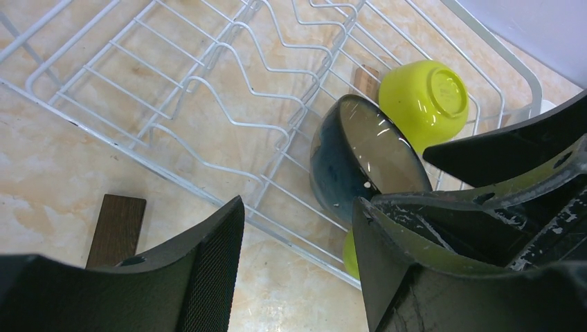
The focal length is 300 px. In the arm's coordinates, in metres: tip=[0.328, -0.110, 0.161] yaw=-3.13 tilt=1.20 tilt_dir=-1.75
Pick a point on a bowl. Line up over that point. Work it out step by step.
Bowl: pixel (361, 140)
Spot straight below the gripper: (230, 228)
Offset right in the picture ~ 0.105 m
Offset up in the picture ~ 0.082 m
Picture right, in the arm's axes = (cos(yaw), sin(yaw)) = (cos(-3.13), sin(-3.13)) = (-1.000, -0.012)
Picture up, in the arm's axes = (-sin(yaw), cos(yaw)) = (0.012, -1.000)
Move = offset right * picture right + offset up * picture up = 0.105 * (-1.000, -0.012) + 0.082 * (0.012, -1.000) = (-0.104, -0.083) m
Target = tip + move = (0.328, -0.110) + (-0.104, -0.083) = (0.224, -0.193) m
Length of the move = sqrt((-0.104)**2 + (-0.083)**2) = 0.133 m
Lined up before the move (within 0.02 m)? 0.133 >= 0.02, so no
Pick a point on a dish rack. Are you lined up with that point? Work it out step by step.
Dish rack: pixel (202, 82)
Spot straight below the gripper: (230, 228)
Offset right in the picture ~ -0.038 m
Offset up in the picture ~ 0.137 m
Picture right, in the arm's axes = (cos(yaw), sin(yaw)) = (cos(-3.13), sin(-3.13)) = (-1.000, -0.012)
Picture up, in the arm's axes = (-sin(yaw), cos(yaw)) = (0.012, -1.000)
Move = offset right * picture right + offset up * picture up = -0.038 * (-1.000, -0.012) + 0.137 * (0.012, -1.000) = (0.040, -0.137) m
Target = tip + move = (0.328, -0.110) + (0.040, -0.137) = (0.368, -0.247) m
Length of the move = sqrt(0.040**2 + (-0.137)**2) = 0.143 m
Lined up (within 0.02 m)? 0.143 >= 0.02, so no
